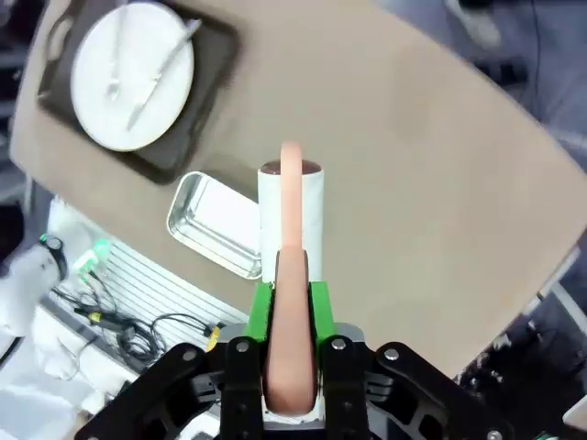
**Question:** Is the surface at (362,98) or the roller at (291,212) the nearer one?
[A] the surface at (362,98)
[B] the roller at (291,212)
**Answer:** B

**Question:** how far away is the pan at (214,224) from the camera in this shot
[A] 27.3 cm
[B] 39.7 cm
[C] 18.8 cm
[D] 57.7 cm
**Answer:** D

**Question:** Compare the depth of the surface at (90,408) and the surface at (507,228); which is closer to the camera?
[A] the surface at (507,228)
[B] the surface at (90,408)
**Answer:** A

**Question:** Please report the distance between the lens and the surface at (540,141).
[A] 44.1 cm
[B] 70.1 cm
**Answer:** A

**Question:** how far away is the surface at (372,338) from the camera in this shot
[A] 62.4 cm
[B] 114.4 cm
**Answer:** A

